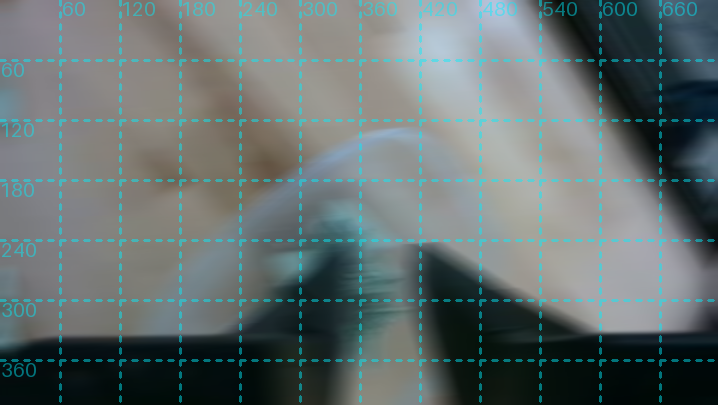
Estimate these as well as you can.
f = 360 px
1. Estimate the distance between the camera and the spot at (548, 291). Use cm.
23.5
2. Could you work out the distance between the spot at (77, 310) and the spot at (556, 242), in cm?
26.5
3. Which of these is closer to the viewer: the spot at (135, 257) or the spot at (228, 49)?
spot at (135, 257)
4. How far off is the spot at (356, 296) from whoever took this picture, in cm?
17.2
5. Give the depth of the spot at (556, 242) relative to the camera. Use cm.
24.2
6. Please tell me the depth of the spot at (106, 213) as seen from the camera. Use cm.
15.5
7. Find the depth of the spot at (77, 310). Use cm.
14.7
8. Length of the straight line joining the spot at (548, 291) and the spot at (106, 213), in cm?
25.0
